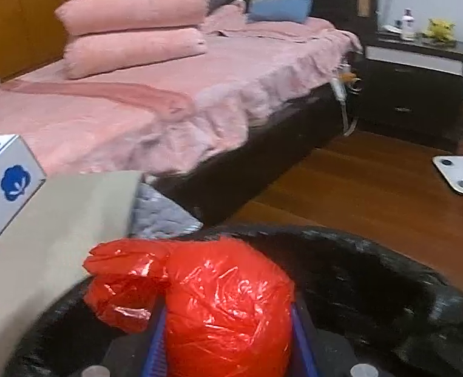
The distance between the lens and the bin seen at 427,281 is ten inches.
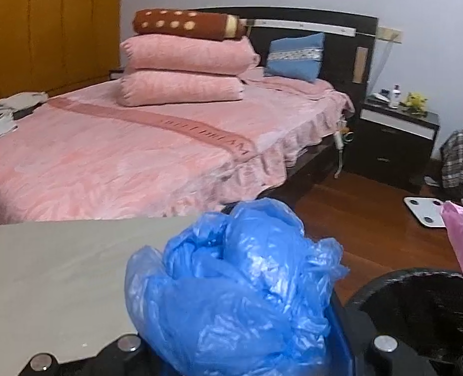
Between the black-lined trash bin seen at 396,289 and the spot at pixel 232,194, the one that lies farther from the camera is the spot at pixel 232,194.
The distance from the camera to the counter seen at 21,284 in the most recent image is fourteen inches.
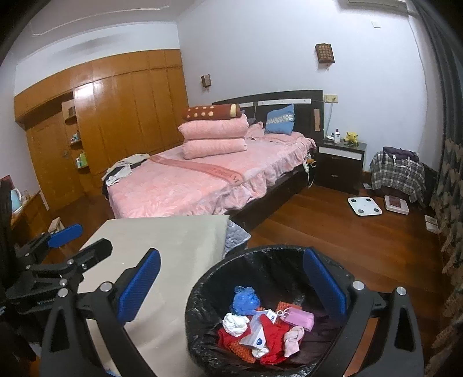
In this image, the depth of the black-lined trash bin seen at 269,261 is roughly seventeen inches.
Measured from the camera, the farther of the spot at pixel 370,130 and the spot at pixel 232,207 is the spot at pixel 370,130.
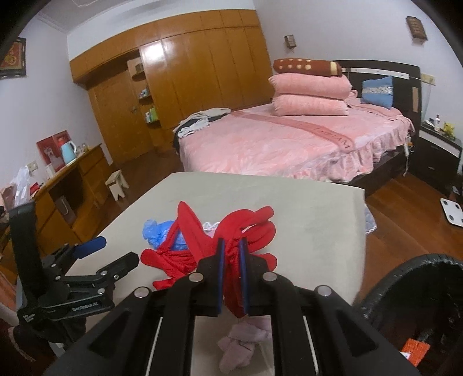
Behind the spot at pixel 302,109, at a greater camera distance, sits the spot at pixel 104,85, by forty-seven inches.
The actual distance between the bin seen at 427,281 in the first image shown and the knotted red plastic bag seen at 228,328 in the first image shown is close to eight inches.
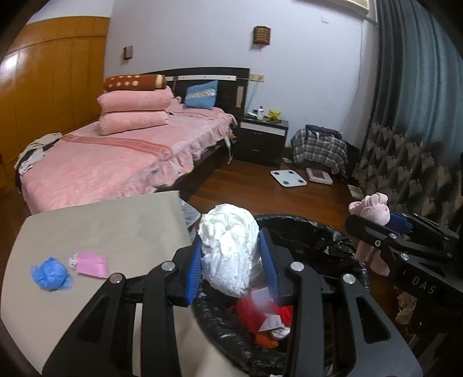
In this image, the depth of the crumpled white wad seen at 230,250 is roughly four inches.
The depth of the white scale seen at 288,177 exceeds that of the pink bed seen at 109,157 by thirty-five inches.
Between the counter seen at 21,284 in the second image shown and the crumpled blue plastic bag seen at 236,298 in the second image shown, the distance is eighteen inches.
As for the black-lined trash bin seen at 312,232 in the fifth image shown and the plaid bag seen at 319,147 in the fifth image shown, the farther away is the plaid bag.
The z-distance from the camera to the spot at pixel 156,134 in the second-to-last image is one hundred fifteen inches.
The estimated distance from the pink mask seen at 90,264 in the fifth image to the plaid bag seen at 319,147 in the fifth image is seventy-seven inches.
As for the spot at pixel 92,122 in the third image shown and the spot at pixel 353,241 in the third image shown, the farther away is the spot at pixel 92,122 in the third image shown.
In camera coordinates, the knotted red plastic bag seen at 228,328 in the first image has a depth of four inches.
